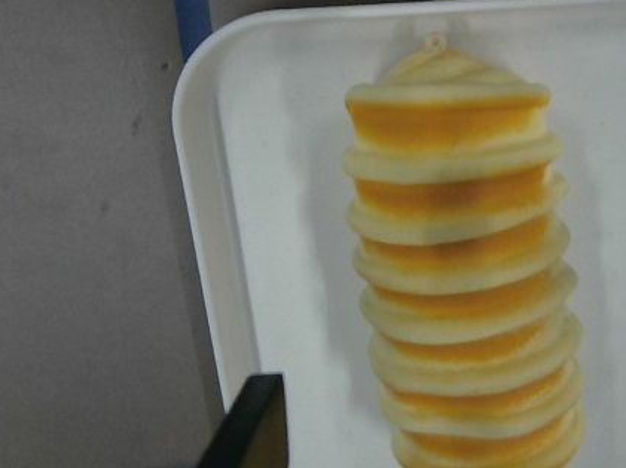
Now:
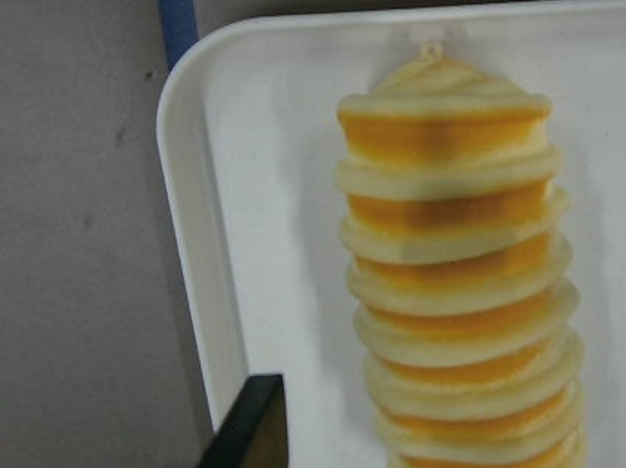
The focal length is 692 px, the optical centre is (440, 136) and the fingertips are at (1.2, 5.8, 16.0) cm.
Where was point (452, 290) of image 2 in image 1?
[456, 270]
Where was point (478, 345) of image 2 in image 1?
[479, 323]
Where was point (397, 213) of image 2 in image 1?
[404, 196]
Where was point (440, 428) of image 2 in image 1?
[444, 404]
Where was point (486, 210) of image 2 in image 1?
[489, 193]
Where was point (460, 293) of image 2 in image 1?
[463, 272]
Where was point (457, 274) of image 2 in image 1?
[460, 254]
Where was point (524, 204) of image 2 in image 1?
[524, 187]
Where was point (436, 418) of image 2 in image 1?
[439, 394]
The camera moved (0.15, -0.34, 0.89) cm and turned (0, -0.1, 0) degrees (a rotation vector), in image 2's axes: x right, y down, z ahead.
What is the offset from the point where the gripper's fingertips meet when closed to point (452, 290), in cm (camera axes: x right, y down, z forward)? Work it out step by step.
In image 1: (456, 270)
Lens distortion: small
Without the rotation = (456, 270) rotated by (0, 0.1, 0) degrees = (457, 270)
Shift in y = 270 − 290 = -20 px
Pixels from centre = 270 − 136 = 134 px
Depth = (focal length × move down − pixels from centre × move ahead) / shift = (692 × (-0.34) − 134 × 0.89) / (-20) = (-235.28 − 119.26) / (-20) = -354.54 / (-20) = 17.7 cm
Right of the camera = (x − centre x) × depth / focal length = (452 − 440) × 17.7 / 692 = 0.3 cm
Down from the camera = (y − centre y) × depth / focal length = (290 − 136) × 17.7 / 692 = 3.9 cm
Offset = (right, down, depth) − fingertips = (0.3, 3.9, 17.7) − (1.2, 5.8, 16.0) = (-0.9, -1.9, 1.7) cm
Would closing now pinch that exact spot? no
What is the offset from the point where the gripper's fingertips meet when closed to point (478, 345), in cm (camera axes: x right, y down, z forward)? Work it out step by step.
In image 1: (479, 323)
Lens distortion: small
Without the rotation = (479, 323) rotated by (0, 0.1, 0) degrees = (480, 323)
Shift in y = 323 − 345 = -22 px
Pixels from centre = 323 − 136 = 187 px
Depth = (focal length × move down − pixels from centre × move ahead) / shift = (692 × (-0.34) − 187 × 0.89) / (-22) = (-235.28 − 166.43) / (-22) = -401.71 / (-22) = 18.3 cm
Right of the camera = (x − centre x) × depth / focal length = (478 − 440) × 18.3 / 692 = 1.0 cm
Down from the camera = (y − centre y) × depth / focal length = (345 − 136) × 18.3 / 692 = 5.5 cm
Offset = (right, down, depth) − fingertips = (1.0, 5.5, 18.3) − (1.2, 5.8, 16.0) = (-0.2, -0.3, 2.3) cm
Would closing now pinch that exact spot? no
